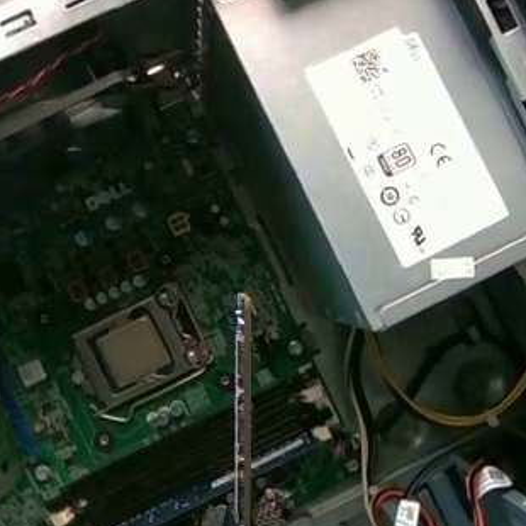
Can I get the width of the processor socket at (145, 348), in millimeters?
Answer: approximately 67 millimeters
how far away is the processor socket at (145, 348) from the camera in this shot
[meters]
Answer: approximately 0.369 meters
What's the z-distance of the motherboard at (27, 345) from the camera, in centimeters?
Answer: approximately 37.4 centimeters
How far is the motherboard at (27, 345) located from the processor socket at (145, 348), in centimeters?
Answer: approximately 6.6 centimeters
